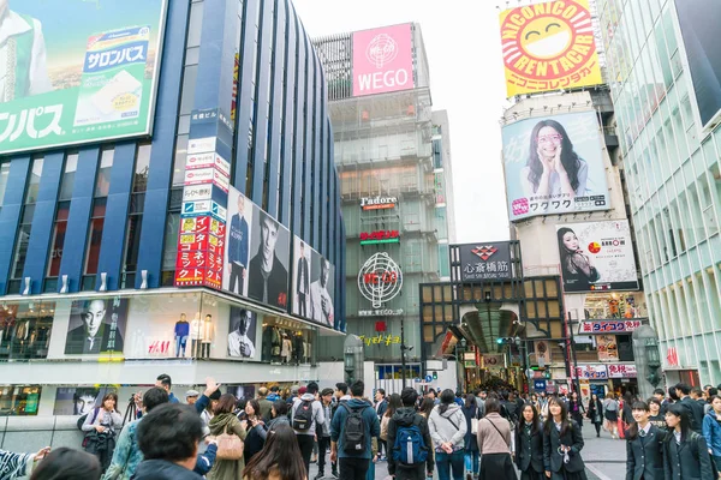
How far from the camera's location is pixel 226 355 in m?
22.5

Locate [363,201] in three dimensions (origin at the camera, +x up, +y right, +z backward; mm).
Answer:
(4201, 323, -49719)

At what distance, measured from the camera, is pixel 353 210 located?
169 feet

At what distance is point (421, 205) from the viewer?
50344 millimetres

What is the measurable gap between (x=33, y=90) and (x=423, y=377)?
2905cm

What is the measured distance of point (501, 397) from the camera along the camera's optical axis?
59.3 ft

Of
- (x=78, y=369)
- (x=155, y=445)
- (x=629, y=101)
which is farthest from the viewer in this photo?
(x=629, y=101)

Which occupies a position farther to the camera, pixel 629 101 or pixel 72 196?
pixel 629 101

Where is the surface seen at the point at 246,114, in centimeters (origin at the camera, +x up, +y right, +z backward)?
(696, -629, -2561)

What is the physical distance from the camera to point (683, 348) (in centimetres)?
2292

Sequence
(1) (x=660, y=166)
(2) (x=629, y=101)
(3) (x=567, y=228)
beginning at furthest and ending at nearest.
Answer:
(3) (x=567, y=228)
(2) (x=629, y=101)
(1) (x=660, y=166)

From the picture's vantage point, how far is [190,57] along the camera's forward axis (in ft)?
76.9

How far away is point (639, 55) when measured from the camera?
2612 centimetres

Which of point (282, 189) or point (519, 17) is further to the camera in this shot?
point (519, 17)

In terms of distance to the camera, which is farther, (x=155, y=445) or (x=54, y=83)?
(x=54, y=83)

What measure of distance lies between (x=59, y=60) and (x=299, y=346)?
22432 millimetres

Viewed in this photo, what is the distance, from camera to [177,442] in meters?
2.67

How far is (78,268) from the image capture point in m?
21.5

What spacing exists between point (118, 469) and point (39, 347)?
21.4m

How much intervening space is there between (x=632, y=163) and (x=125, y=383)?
30956mm

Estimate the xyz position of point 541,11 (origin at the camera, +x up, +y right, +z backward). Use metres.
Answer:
(26.02, 20.55, -52.53)

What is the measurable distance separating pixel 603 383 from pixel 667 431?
3982cm

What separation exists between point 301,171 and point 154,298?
16.8 meters
